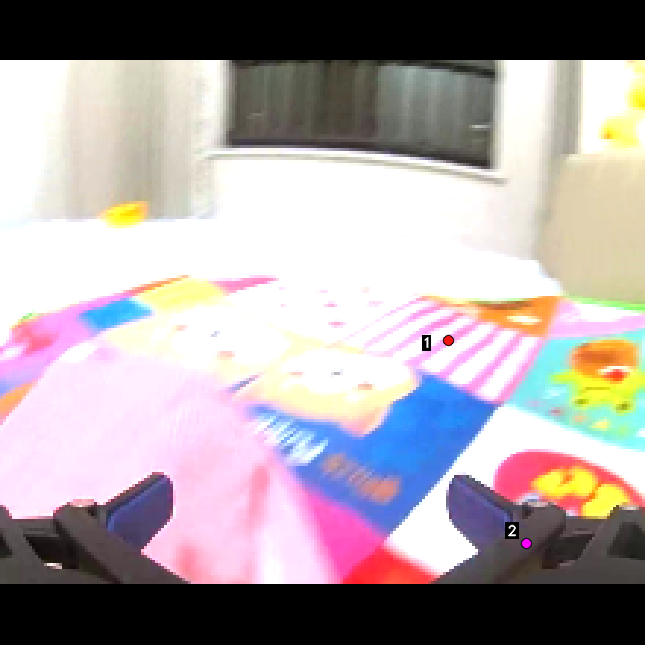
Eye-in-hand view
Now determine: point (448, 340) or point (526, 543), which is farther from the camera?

Point (448, 340)

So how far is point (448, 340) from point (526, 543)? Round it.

Roughly 40 cm

